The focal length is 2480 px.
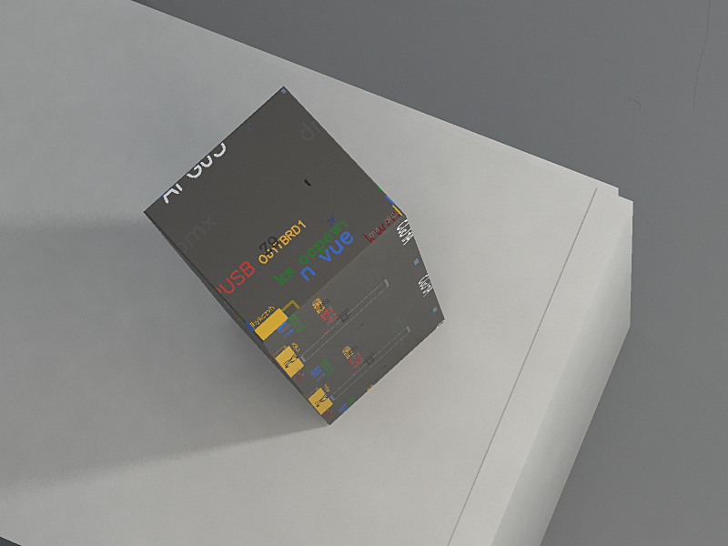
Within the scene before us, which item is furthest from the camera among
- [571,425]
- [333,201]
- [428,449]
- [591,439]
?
[591,439]

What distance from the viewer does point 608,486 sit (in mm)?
1419

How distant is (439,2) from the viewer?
148.7cm

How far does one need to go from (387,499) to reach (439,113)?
0.412m

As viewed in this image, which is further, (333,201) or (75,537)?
(75,537)

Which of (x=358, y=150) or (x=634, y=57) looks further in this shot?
(x=634, y=57)

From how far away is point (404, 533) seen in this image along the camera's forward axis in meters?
1.109

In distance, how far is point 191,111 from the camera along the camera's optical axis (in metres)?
1.159

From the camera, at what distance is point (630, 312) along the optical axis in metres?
1.394

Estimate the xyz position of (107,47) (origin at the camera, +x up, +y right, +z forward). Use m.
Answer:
(0.106, -0.121, 1.169)

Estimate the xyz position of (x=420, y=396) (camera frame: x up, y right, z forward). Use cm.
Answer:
(-5.6, 2.6, 112.1)

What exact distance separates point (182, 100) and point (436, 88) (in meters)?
0.343

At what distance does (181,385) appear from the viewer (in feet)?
3.717

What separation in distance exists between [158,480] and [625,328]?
37.9 centimetres

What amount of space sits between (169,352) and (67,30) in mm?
164

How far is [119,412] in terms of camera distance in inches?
44.62

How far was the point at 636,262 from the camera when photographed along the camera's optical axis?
1444 mm
